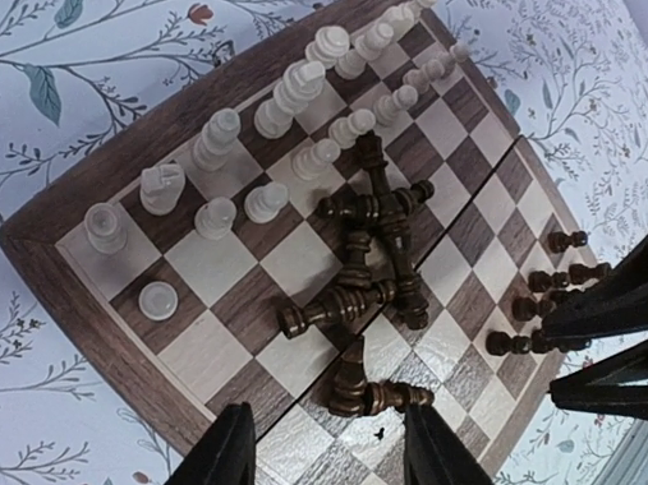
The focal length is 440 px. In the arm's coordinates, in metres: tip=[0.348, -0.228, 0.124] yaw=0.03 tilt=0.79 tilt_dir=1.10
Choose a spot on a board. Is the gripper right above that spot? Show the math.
Board: at (206, 359)
Going straight down, the gripper lands at: (236, 369)
Offset right in the picture ≈ -0.013 m
Offset up in the picture ≈ 0.004 m
Picture right, in the arm's axes = (cos(yaw), sin(yaw)) = (cos(0.03), sin(0.03)) = (1.000, 0.030)
Picture up, in the arm's axes = (-sin(yaw), cos(yaw)) = (-0.030, 1.000)
Move = offset right · picture right + offset up · picture up = -0.013 · (1.000, 0.030) + 0.004 · (-0.030, 1.000) = (-0.013, 0.004) m
Target = tip + move = (0.348, -0.228) + (-0.013, 0.004) = (0.335, -0.224) m
Distance to move = √((-0.013)² + 0.004²) = 0.014 m
Lined up (within 0.02 m)? 0.014 < 0.02, so yes
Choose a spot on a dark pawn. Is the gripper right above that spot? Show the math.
Dark pawn: at (560, 241)
Going straight down, the gripper lands at: (236, 369)
Offset right in the picture ≈ 0.219 m
Offset up in the picture ≈ 0.064 m
Picture right, in the arm's axes = (cos(yaw), sin(yaw)) = (cos(0.03), sin(0.03)) = (1.000, 0.030)
Picture up, in the arm's axes = (-sin(yaw), cos(yaw)) = (-0.030, 1.000)
Move = offset right · picture right + offset up · picture up = 0.219 · (1.000, 0.030) + 0.064 · (-0.030, 1.000) = (0.217, 0.071) m
Target = tip + move = (0.348, -0.228) + (0.217, 0.071) = (0.565, -0.157) m
Distance to move = √(0.217² + 0.071²) = 0.228 m
Lined up (within 0.02 m)? 0.228 ≥ 0.02, so no
